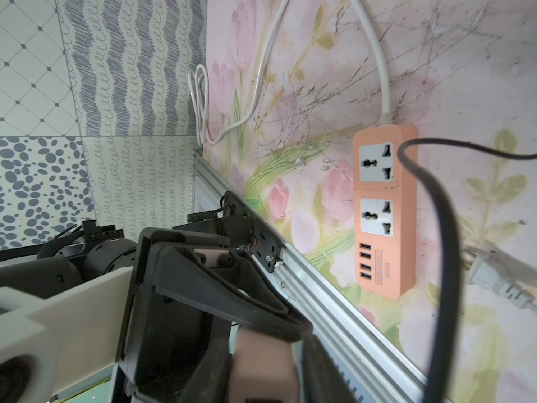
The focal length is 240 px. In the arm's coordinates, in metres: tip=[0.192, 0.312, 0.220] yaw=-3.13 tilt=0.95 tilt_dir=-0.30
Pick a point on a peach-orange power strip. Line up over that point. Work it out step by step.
Peach-orange power strip: pixel (384, 209)
Going straight down, the gripper lands at: (292, 332)
Offset right in the picture ≈ -0.049 m (measured parallel to the ground, though from here the point appears right of the landing spot)
Offset up in the picture ≈ 0.022 m
Picture right, in the arm's axes = (cos(yaw), sin(yaw)) = (cos(-3.13), sin(-3.13)) = (-1.000, -0.012)
Picture up, in the arm's axes = (-sin(yaw), cos(yaw)) = (0.012, -1.000)
Move = offset right * picture right + offset up * picture up = -0.049 * (-1.000, -0.012) + 0.022 * (0.012, -1.000) = (0.049, -0.021) m
Goal = tip + move = (0.192, 0.312) + (0.049, -0.021) = (0.241, 0.291) m
Distance to move = sqrt(0.049^2 + (-0.021)^2) = 0.053 m
Lined up to begin with (within 0.02 m)? 0.053 >= 0.02, so no
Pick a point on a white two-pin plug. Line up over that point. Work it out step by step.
White two-pin plug: pixel (493, 278)
Going straight down, the gripper lands at: (292, 332)
Offset right in the picture ≈ 0.034 m
Offset up in the picture ≈ -0.017 m (measured parallel to the ground, though from here the point appears above the landing spot)
Picture right, in the arm's axes = (cos(yaw), sin(yaw)) = (cos(-3.13), sin(-3.13)) = (-1.000, -0.012)
Picture up, in the arm's axes = (-sin(yaw), cos(yaw)) = (0.012, -1.000)
Move = offset right * picture right + offset up * picture up = 0.034 * (-1.000, -0.012) + (-0.017) * (0.012, -1.000) = (-0.034, 0.017) m
Goal = tip + move = (0.192, 0.312) + (-0.034, 0.017) = (0.158, 0.329) m
Distance to move = sqrt((-0.034)^2 + 0.017^2) = 0.038 m
Lined up to begin with (within 0.02 m)? 0.038 >= 0.02, so no
